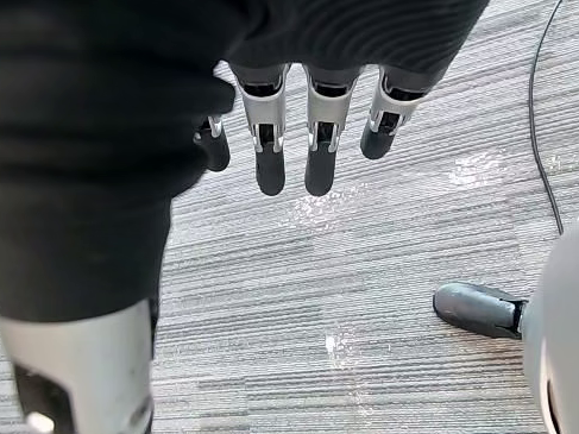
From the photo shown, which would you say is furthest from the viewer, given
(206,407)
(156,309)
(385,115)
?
(206,407)

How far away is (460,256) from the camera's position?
1.753ft

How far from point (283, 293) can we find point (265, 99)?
1.739 feet

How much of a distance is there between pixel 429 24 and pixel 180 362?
0.73 meters

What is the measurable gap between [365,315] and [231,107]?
55.2 cm

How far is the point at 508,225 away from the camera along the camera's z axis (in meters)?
0.52

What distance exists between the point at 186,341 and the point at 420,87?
686mm

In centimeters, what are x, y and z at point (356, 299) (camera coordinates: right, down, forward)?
(10.9, 13.3, 58.2)

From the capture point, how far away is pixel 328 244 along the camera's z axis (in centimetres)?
60.9

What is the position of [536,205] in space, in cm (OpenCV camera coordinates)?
(35.5, -1.7, 50.8)

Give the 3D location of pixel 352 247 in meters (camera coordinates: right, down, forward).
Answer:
(0.105, 0.051, 0.593)

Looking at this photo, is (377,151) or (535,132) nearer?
(377,151)

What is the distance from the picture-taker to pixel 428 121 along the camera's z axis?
0.58 meters

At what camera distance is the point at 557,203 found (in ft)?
1.65

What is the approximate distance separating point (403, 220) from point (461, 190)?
0.10 meters

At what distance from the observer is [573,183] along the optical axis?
0.50 m

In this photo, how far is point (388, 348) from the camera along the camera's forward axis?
555mm

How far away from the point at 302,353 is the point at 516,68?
56.4cm

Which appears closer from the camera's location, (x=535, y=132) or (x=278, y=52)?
(x=278, y=52)

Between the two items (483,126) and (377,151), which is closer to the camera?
(377,151)

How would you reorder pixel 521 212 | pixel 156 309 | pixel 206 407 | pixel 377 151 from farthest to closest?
pixel 206 407, pixel 521 212, pixel 377 151, pixel 156 309

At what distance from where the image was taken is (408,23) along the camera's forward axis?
0.07 m

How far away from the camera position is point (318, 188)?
188mm
